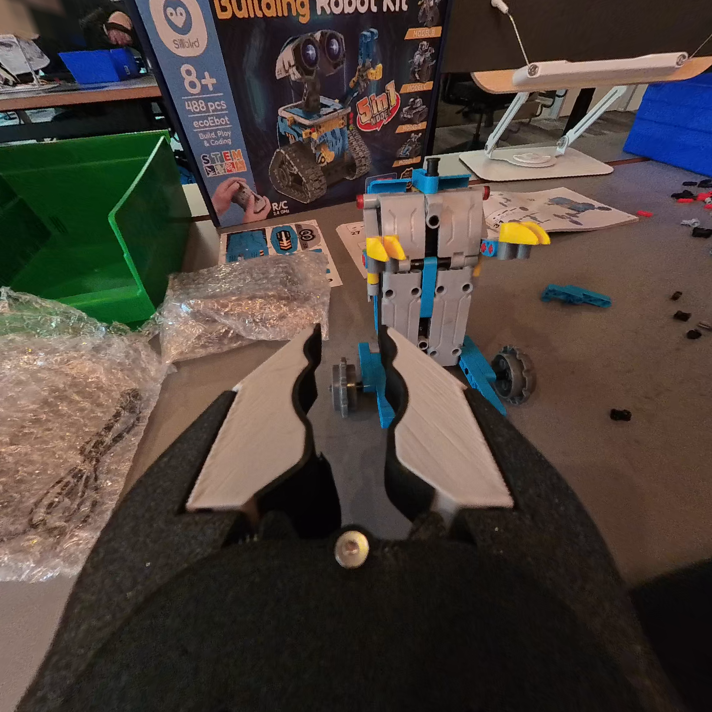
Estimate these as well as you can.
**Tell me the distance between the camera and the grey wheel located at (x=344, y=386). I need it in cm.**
17.9

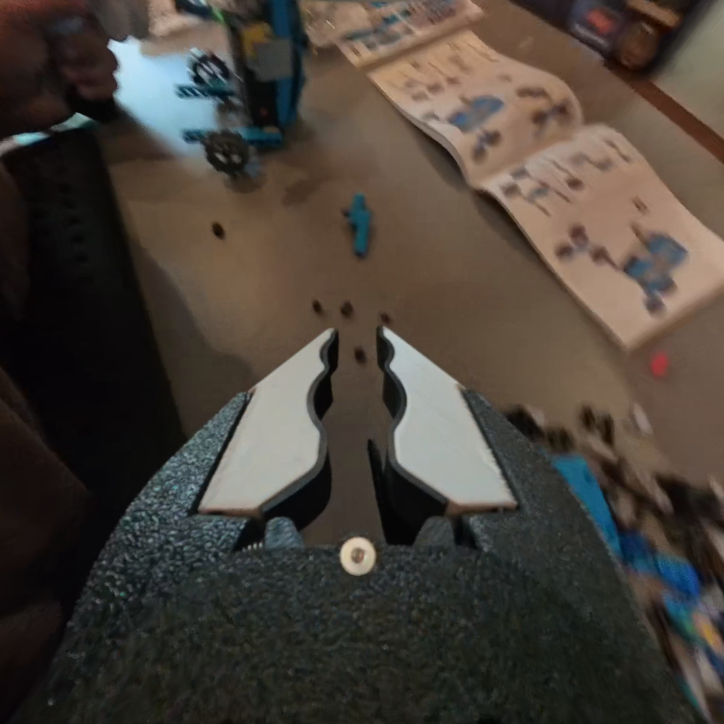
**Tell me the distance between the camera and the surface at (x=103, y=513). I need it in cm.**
18.5

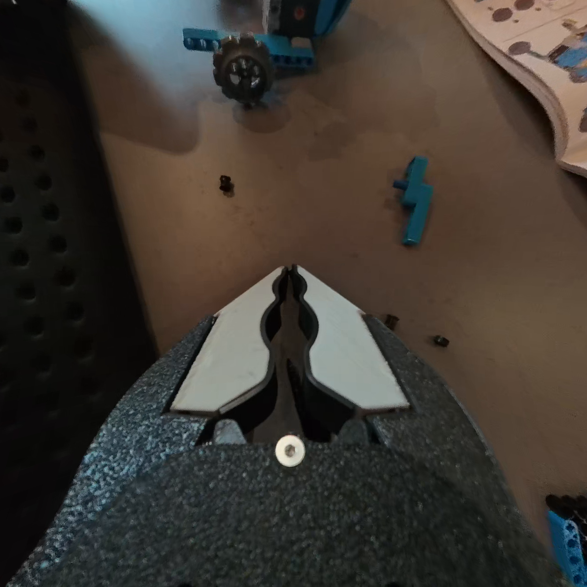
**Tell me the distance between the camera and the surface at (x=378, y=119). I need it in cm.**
17.9

